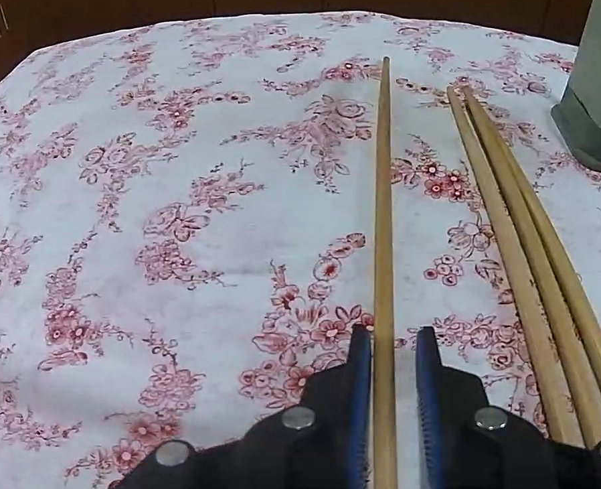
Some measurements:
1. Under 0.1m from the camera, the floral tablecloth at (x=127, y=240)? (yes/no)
no
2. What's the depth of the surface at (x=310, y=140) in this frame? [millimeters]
197mm
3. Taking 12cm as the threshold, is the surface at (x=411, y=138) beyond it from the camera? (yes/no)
yes
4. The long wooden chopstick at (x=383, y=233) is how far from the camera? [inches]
6.0in
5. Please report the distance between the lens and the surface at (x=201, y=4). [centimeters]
124.1cm
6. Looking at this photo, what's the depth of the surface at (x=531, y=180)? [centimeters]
17.0cm
